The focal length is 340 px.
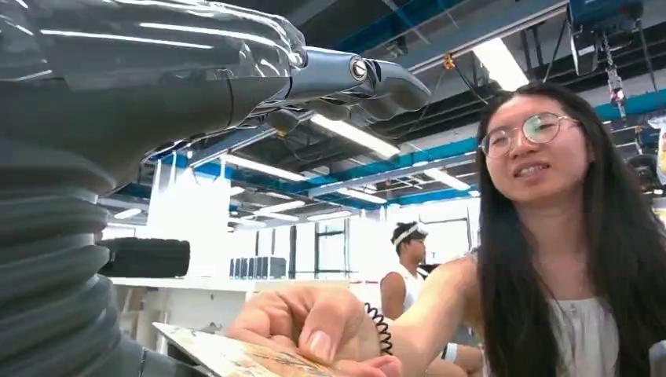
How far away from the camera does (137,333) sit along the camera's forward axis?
3.204ft
